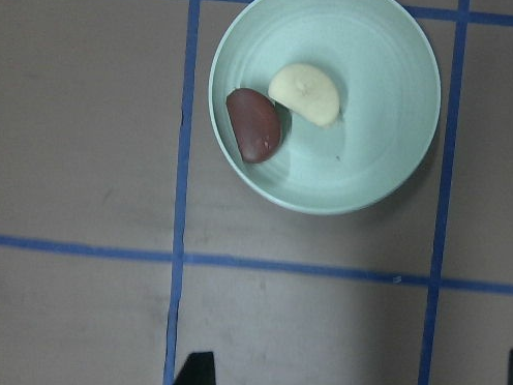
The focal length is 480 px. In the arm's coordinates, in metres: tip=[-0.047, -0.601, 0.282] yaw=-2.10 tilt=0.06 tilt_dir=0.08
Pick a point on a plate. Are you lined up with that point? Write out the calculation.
Plate: pixel (333, 24)
Going straight down, the gripper lands at: (344, 232)
Gap right in the picture: about -0.009 m
Gap up in the picture: about 0.188 m
Picture right, in the arm's axes = (cos(yaw), sin(yaw)) = (cos(-2.10), sin(-2.10)) = (-0.505, -0.863)
Picture up, in the arm's axes = (-sin(yaw), cos(yaw)) = (0.863, -0.505)
Move = gap right * picture right + gap up * picture up = -0.009 * (-0.505, -0.863) + 0.188 * (0.863, -0.505) = (0.167, -0.087) m
Target = tip + move = (-0.047, -0.601) + (0.167, -0.087) = (0.120, -0.688) m
Length of the move = sqrt(0.167^2 + (-0.087)^2) = 0.188 m
Lined up (within 0.02 m)? 0.188 >= 0.02, so no
